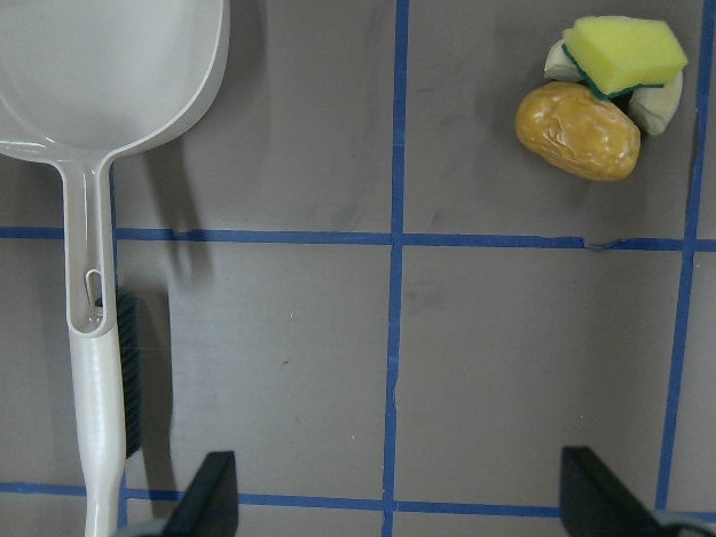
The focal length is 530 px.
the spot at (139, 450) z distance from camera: 47.1cm
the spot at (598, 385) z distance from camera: 44.6cm
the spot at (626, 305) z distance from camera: 43.7cm
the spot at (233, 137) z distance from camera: 43.7cm
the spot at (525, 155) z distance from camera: 42.8cm
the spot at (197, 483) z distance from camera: 12.5cm
